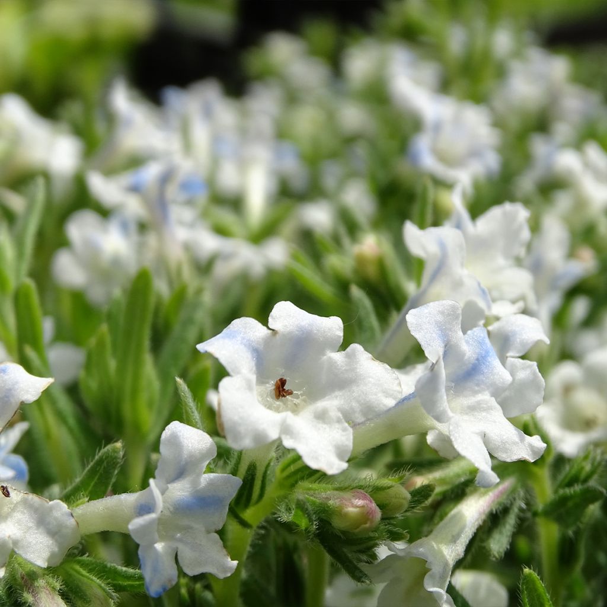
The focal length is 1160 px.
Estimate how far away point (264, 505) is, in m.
0.087
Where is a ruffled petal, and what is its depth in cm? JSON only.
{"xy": [246, 414], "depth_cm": 7.8}
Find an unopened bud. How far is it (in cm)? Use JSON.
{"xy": [355, 512], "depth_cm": 8.3}
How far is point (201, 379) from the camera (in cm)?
10.3
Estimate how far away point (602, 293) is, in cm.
14.1
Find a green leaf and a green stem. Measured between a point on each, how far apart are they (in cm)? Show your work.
Green leaf: at (135, 355), depth ≈ 10.6 cm
Green stem: at (548, 537), depth ≈ 10.0 cm
Difference across the image ≈ 3.9 cm
Depth difference = 10.6 - 10.0 = 0.6 cm
Total distance = √(difference across the image² + depth difference²) = √(3.9² + 0.6²) = 3.9 cm
